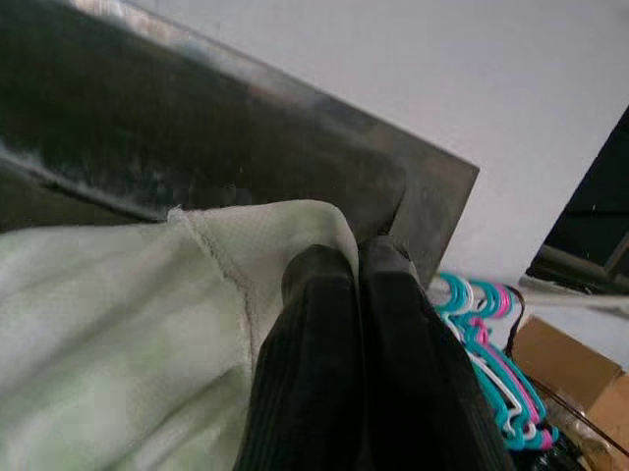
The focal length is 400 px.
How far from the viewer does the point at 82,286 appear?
0.09 m

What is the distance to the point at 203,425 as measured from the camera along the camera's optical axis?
0.290ft

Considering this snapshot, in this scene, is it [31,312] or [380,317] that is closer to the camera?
[380,317]

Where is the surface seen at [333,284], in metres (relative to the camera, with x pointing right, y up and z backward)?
(0.004, -0.010, -0.072)

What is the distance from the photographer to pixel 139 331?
9.2 cm

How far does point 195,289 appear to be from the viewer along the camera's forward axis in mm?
96

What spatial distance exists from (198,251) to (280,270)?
2.0cm

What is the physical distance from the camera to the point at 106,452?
85 millimetres

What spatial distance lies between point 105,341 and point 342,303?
58 millimetres

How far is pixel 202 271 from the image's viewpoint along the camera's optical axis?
9.5 cm

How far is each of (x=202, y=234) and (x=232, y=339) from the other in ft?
0.08

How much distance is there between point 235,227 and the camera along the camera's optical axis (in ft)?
0.30

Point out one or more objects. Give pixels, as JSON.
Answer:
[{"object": "dark metal panel", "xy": [198, 127]}]

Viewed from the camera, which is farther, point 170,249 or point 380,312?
point 170,249

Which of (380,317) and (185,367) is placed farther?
(185,367)

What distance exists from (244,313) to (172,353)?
0.02 meters

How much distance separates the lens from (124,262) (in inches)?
3.67

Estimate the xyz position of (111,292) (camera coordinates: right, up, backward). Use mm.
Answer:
(-46, -15, -91)
